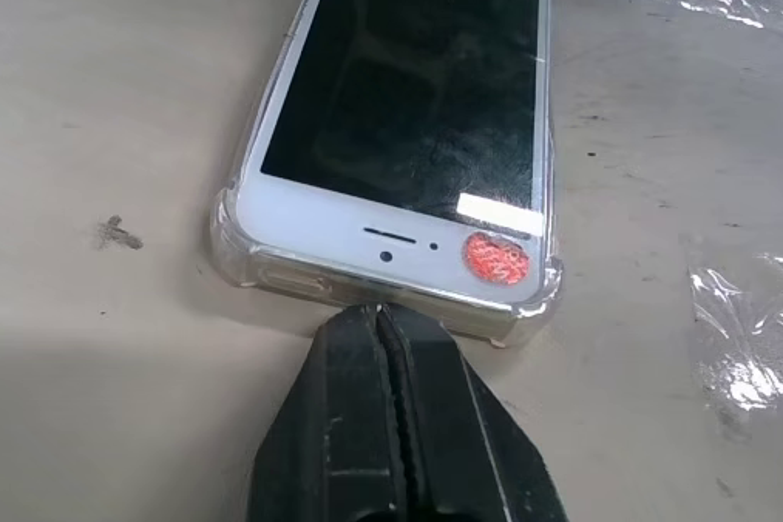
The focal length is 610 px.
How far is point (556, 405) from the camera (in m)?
0.099
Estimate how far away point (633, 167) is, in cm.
13.1
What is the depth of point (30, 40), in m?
0.126
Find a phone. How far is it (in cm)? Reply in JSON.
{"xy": [397, 166], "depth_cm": 11.1}
